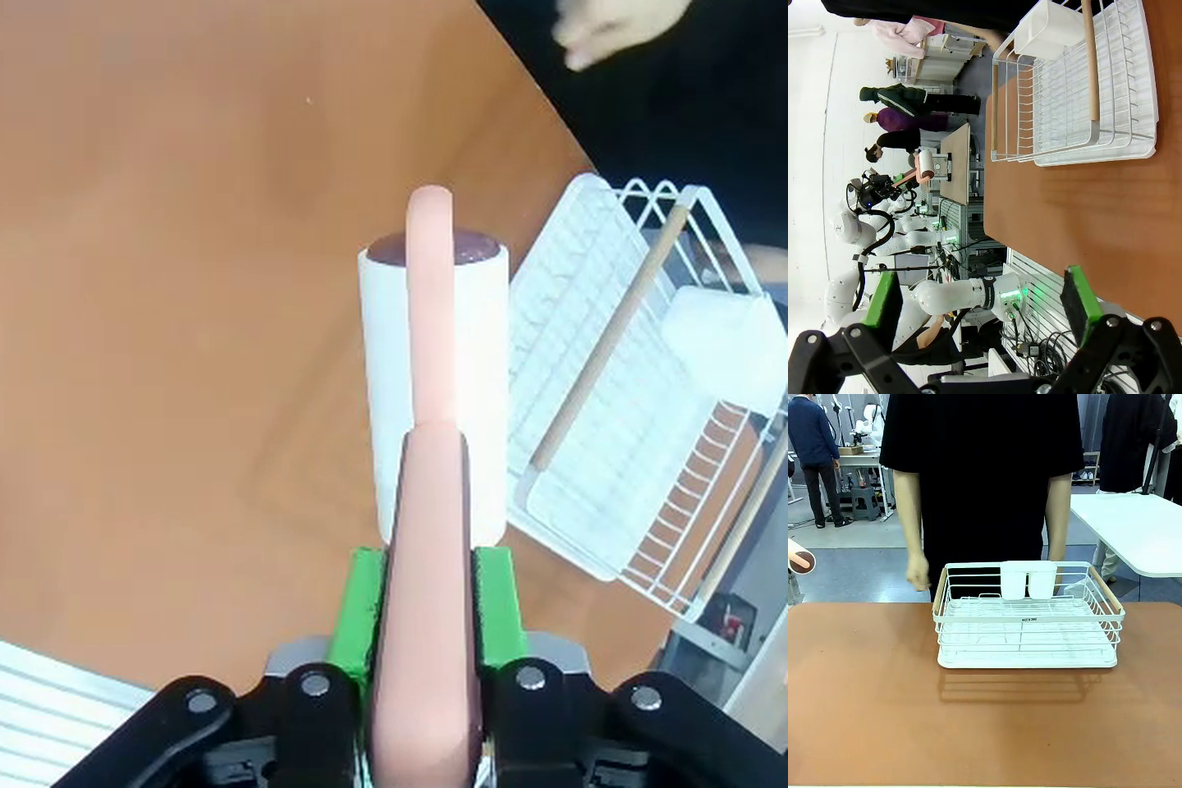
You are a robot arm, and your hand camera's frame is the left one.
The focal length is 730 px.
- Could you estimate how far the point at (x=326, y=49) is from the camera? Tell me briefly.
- The depth is 47.2 centimetres.
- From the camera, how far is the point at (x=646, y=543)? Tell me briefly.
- 91.8 centimetres, roughly.
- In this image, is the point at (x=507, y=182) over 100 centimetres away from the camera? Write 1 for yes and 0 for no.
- 0
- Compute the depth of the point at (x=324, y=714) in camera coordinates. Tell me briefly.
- Estimated at 9.9 centimetres.
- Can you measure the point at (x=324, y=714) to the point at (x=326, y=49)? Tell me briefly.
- I'd say 47.3 centimetres.
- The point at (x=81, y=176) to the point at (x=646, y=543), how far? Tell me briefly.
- Around 80.7 centimetres.
